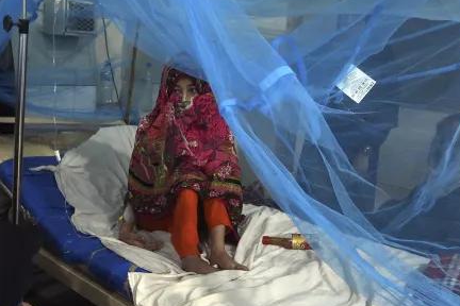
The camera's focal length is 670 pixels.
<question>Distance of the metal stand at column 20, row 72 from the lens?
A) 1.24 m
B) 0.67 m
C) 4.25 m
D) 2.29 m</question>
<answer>D</answer>
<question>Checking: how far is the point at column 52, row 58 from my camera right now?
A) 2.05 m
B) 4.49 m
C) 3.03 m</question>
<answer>C</answer>
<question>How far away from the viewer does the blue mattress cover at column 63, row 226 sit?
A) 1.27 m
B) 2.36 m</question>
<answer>B</answer>
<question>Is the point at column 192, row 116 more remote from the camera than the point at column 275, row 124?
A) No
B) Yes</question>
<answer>B</answer>
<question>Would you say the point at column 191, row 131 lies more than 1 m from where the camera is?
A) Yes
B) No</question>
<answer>A</answer>
